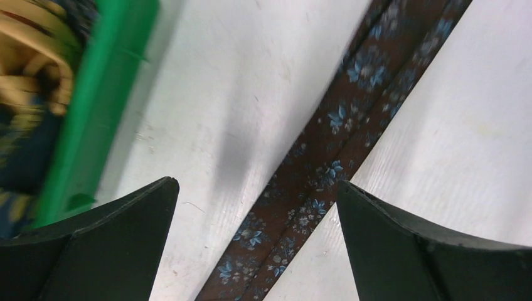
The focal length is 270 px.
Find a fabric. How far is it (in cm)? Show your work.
Location: (405, 28)
Edge pixels: (304, 130), (358, 167)
Size in pixels = sqrt((358 - 304)^2 + (167 - 130)^2) = 65 px
Actual size: about 5.1 cm
Depth = focal length * actual size / size in pixels = 270 * 5.1 / 65 = 21.2 cm
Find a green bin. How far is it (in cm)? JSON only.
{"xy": [113, 56], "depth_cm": 17.5}
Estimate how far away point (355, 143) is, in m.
0.208
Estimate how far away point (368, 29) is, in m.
0.196
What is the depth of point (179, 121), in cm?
22.0
